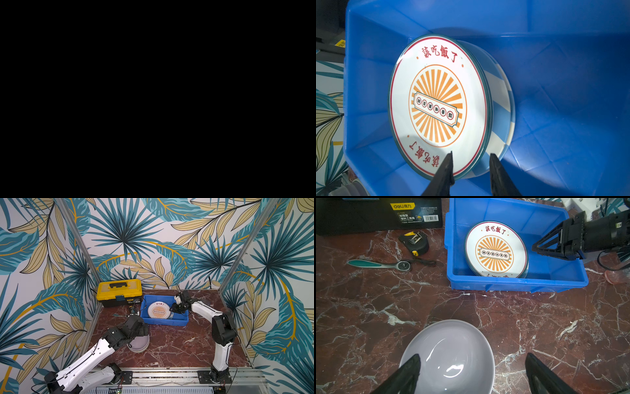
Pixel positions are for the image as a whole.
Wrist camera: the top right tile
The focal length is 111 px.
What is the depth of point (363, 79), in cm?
19.6
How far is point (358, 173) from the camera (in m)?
0.167
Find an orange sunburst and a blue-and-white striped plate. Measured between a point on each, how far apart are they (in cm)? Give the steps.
Orange sunburst: at (436, 101), depth ≈ 17.9 cm
Blue-and-white striped plate: at (501, 110), depth ≈ 13.6 cm
Gap across the image ≈ 9.3 cm
Depth gap = 17.9 - 13.6 = 4.3 cm
Straight-line distance = √(gap across the image² + depth gap²) = √(9.3² + 4.3²) = 10.2 cm
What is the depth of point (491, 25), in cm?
13.2
